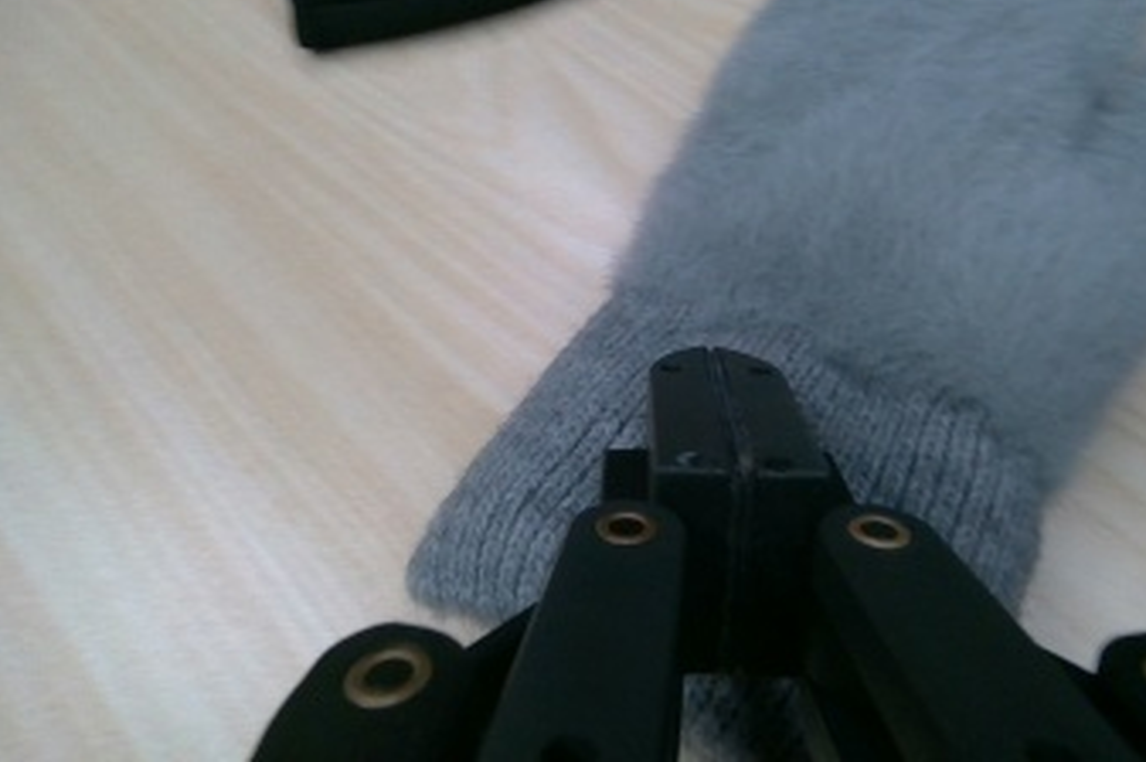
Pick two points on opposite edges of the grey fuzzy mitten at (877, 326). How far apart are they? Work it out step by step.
Actual size ≈ 9.6 cm
Opposite edges: (658, 187), (1074, 452)
Size in the image = √((1074 - 658)² + (452 - 187)²) = 493 px
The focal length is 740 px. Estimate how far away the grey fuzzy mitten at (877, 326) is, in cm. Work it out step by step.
Distance = focal length × actual size / size in the image = 740 × 9.6 / 493 = 14.4 cm
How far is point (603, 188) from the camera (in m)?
0.17
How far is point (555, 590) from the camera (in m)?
0.07
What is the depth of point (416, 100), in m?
0.18
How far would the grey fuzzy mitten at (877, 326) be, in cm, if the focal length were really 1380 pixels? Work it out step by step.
Distance = focal length × actual size / size in the image = 1380 × 9.6 / 493 = 26.9 cm
